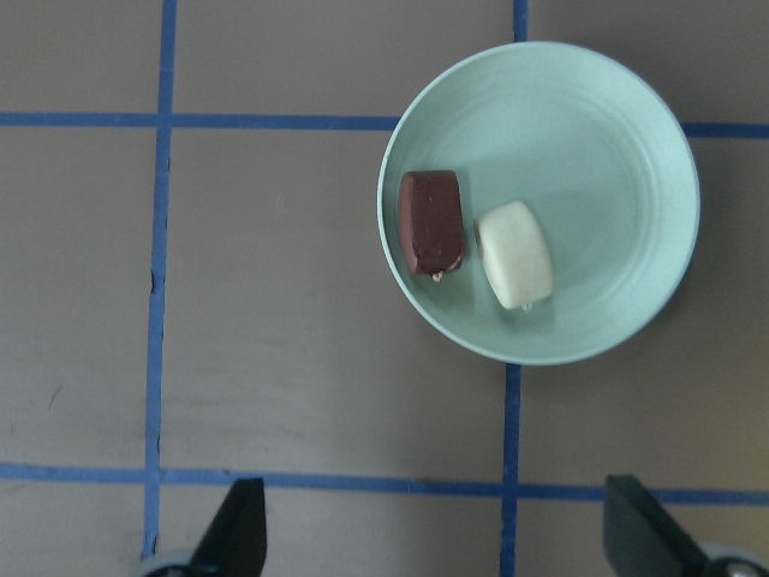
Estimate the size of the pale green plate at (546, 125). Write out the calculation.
True size: about 19.9 cm
Edges: (538, 42), (538, 363)
Apparent size = 363 - 42 = 321 px
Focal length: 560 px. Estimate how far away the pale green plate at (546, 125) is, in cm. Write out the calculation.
Distance = focal length * true size / apparent size = 560 * 19.9 / 321 = 34.7 cm
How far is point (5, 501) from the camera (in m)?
0.381
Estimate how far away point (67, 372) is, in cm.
38.1
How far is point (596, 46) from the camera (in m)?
0.370
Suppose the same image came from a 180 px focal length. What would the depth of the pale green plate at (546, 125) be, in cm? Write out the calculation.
Distance = focal length * true size / apparent size = 180 * 19.9 / 321 = 11.2 cm
